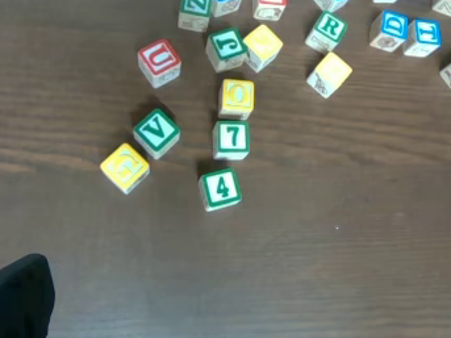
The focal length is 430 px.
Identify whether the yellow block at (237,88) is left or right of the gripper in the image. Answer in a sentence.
For the yellow block at (237,88), it's left.
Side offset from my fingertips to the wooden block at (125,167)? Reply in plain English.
0.108m to the left to line up with the wooden block at (125,167).
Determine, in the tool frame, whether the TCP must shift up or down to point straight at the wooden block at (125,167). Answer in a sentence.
In the gripper's frame, the vertical direction toward the wooden block at (125,167) is down.
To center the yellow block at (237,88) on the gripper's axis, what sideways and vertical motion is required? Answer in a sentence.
Aligning the claw with the yellow block at (237,88) in gripper coordinates takes 0.015m to the left and 0.073m down.
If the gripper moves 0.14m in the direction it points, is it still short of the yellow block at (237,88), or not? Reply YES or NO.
YES
